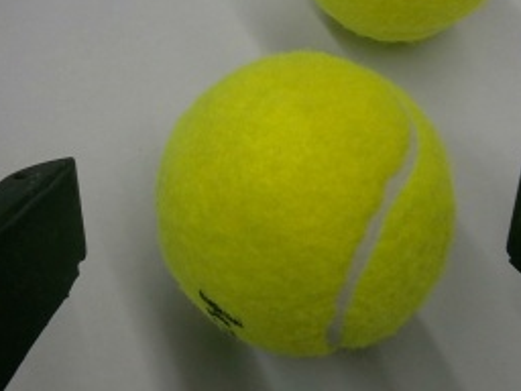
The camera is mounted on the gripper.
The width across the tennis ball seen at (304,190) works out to six centimetres.
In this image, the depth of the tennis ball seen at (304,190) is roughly seven centimetres.
